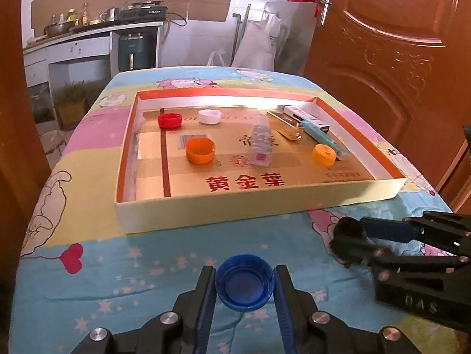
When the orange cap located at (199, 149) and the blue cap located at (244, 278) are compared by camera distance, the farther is the orange cap.
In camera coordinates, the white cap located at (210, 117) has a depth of 281 mm.
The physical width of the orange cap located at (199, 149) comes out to 29 mm.
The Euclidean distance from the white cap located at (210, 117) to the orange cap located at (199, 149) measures 76 mm.
